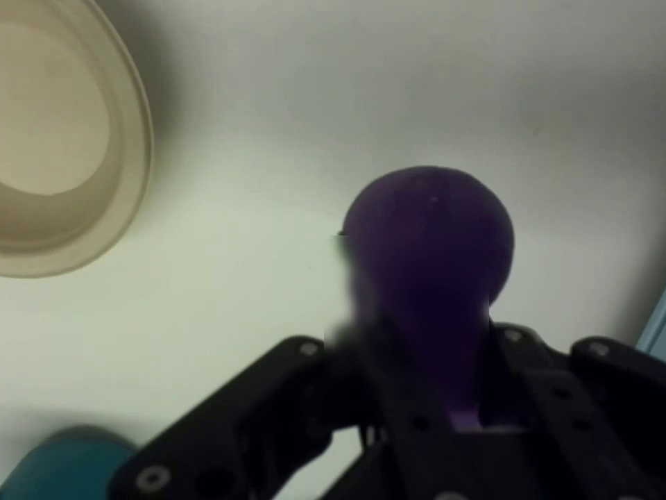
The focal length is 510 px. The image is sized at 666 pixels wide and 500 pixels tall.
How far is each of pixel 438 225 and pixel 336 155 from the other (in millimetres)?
129

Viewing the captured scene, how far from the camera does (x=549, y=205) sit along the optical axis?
10.87 inches

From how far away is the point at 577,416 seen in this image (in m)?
0.092

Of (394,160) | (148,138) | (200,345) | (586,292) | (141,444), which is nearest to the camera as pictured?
(148,138)

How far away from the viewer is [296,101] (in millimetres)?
258

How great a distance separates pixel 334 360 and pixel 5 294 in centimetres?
27.4

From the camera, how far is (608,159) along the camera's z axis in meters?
0.265

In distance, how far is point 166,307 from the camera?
30.9cm

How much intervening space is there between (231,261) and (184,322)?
54 mm

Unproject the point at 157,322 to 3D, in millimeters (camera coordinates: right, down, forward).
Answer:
(-110, 45, 314)

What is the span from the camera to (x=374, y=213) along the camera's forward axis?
15.9cm

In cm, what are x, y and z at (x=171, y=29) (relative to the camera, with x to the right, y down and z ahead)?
(-7.8, -10.7, 24.6)

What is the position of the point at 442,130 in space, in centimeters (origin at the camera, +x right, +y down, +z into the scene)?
(5.6, -6.1, 26.1)

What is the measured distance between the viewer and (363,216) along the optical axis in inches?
6.40

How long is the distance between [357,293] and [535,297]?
0.585 ft

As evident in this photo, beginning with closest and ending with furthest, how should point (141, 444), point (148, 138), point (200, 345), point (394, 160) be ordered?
point (148, 138) < point (394, 160) < point (200, 345) < point (141, 444)

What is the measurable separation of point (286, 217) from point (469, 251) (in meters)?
0.149

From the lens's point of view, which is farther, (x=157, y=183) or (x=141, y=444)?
(x=141, y=444)

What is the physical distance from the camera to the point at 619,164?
0.872 feet

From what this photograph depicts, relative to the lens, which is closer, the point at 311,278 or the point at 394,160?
the point at 394,160

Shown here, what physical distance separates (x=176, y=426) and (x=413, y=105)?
20.5cm

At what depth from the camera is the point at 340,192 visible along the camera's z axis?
0.276 m

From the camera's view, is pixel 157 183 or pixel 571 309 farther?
pixel 571 309
